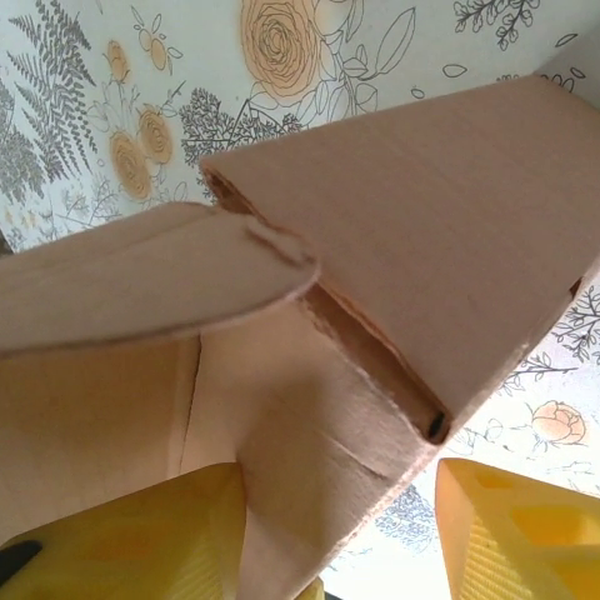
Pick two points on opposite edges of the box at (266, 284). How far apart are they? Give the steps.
Real span ≈ 5.0 cm
Endpoints: (208, 158), (372, 515)
Span in the image = √((372 - 208)² + (515 - 158)²) = 393 px
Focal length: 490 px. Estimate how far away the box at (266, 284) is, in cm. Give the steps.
Depth = focal length × real span / span in the image = 490 × 5.0 / 393 = 6.2 cm
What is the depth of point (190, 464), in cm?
10.4
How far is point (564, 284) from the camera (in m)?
0.07
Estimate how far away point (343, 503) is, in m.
0.07
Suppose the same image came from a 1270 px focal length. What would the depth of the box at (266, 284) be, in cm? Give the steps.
Depth = focal length × real span / span in the image = 1270 × 5.0 / 393 = 16.2 cm
